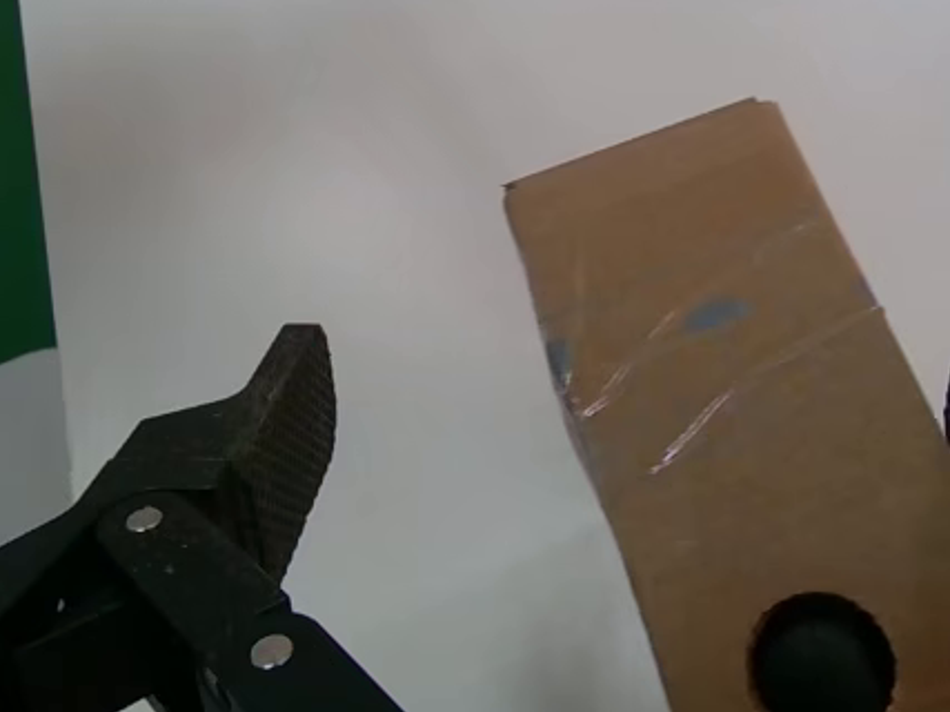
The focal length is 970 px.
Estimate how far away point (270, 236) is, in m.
0.463
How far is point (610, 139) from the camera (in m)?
0.465
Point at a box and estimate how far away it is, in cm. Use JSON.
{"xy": [746, 406], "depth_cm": 15.3}
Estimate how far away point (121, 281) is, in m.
0.464
